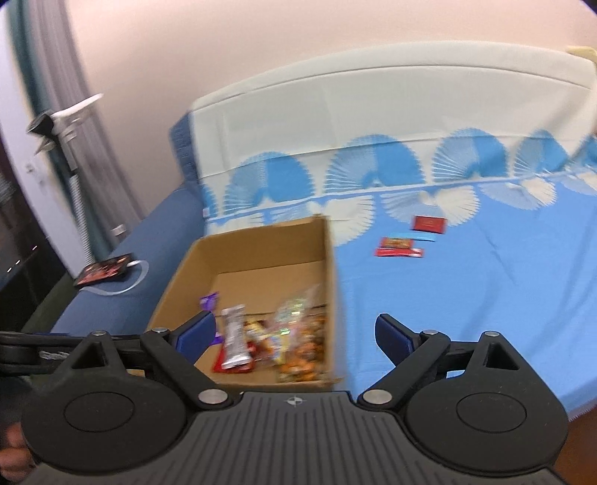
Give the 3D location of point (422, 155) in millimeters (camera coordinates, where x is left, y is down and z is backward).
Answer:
(-343, -260, -676)

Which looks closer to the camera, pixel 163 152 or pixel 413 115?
pixel 413 115

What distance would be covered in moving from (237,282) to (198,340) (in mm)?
495

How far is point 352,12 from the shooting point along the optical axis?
0.638 meters

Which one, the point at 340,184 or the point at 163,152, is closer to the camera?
the point at 340,184

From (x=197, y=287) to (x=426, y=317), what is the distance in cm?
44.1

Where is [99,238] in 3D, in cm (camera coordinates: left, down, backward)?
(76.0, -4.7, -88.7)

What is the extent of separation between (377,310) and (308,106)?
0.560m

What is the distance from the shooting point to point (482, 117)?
0.607 m

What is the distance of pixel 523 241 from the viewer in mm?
464

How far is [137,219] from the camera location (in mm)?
1118

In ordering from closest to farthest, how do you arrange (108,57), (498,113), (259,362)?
(259,362) < (498,113) < (108,57)

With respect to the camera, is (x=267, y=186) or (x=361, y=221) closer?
(x=361, y=221)

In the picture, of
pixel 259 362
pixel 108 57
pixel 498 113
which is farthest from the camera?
pixel 108 57

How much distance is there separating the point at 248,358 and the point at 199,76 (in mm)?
929

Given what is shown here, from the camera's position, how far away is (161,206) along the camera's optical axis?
2.573 feet

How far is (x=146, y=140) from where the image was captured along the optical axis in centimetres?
97.9

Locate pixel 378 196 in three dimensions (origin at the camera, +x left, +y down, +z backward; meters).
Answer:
(-0.217, -0.142, -0.710)

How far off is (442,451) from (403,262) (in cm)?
54.8

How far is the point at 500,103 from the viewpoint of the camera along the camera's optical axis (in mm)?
577

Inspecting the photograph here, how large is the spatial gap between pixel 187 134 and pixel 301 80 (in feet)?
1.254

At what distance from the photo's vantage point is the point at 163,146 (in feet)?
3.254

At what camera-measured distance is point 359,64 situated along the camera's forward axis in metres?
0.631
